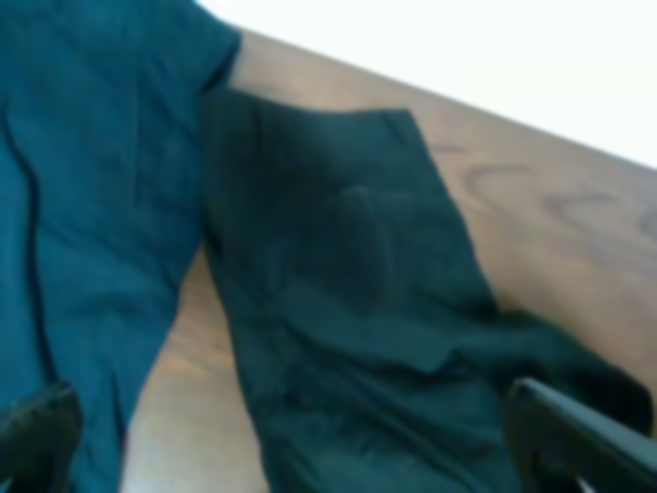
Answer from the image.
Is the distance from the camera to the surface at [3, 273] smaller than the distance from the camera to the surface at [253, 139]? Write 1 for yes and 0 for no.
1
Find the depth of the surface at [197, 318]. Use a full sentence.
Looking through the camera, the surface at [197, 318] is about 13.6 inches away.
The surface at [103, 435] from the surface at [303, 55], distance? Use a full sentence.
The straight-line distance between the surface at [103, 435] and the surface at [303, 55] is 15.8 inches.
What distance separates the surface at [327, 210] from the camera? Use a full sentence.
The z-distance from the camera to the surface at [327, 210] is 15.7 inches.
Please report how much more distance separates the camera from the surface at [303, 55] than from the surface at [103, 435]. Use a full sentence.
From the viewpoint, the surface at [303, 55] is farther than the surface at [103, 435] by approximately 7.7 inches.
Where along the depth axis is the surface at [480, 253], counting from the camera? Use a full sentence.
From the lens, the surface at [480, 253] is about 18.2 inches away.
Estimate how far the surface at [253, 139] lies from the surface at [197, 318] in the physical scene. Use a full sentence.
The direct distance between the surface at [197, 318] and the surface at [253, 139] works out to 6.4 inches.
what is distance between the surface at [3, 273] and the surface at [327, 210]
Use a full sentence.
The Euclidean distance from the surface at [3, 273] to the surface at [327, 210] measures 9.8 inches.
